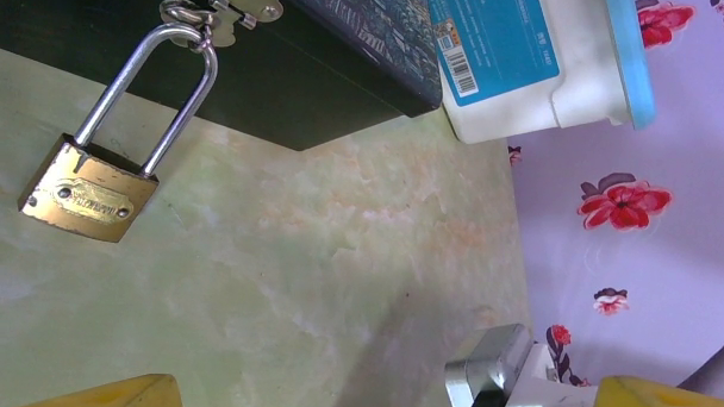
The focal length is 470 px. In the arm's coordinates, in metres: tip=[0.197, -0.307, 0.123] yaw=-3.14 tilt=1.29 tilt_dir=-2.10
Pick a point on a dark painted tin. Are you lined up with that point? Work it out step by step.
Dark painted tin: at (334, 11)
Going straight down, the gripper lands at: (82, 393)
Offset right in the image ~ -0.003 m
Offset up in the image ~ 0.116 m
Image right, in the arm's axes = (cos(yaw), sin(yaw)) = (cos(-3.14), sin(-3.14)) = (-1.000, -0.002)
Image up, in the arm's axes = (-sin(yaw), cos(yaw)) = (0.002, -1.000)
Move = offset right * image right + offset up * image up = -0.003 * (-1.000, -0.002) + 0.116 * (0.002, -1.000) = (0.003, -0.116) m
Target = tip + move = (0.197, -0.307) + (0.003, -0.116) = (0.200, -0.423) m
Length of the move = sqrt(0.003**2 + (-0.116)**2) = 0.116 m
Lined up (within 0.02 m)? 0.116 >= 0.02, so no
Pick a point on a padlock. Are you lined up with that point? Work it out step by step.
Padlock: at (87, 196)
Going straight down, the gripper lands at: (82, 393)
Offset right in the image ~ -0.026 m
Offset up in the image ~ 0.052 m
Image right, in the arm's axes = (cos(yaw), sin(yaw)) = (cos(-3.14), sin(-3.14)) = (-1.000, -0.002)
Image up, in the arm's axes = (-sin(yaw), cos(yaw)) = (0.002, -1.000)
Move = offset right * image right + offset up * image up = -0.026 * (-1.000, -0.002) + 0.052 * (0.002, -1.000) = (0.026, -0.052) m
Target = tip + move = (0.197, -0.307) + (0.026, -0.052) = (0.223, -0.359) m
Length of the move = sqrt(0.026**2 + (-0.052)**2) = 0.058 m
Lined up (within 0.02 m)? 0.058 >= 0.02, so no
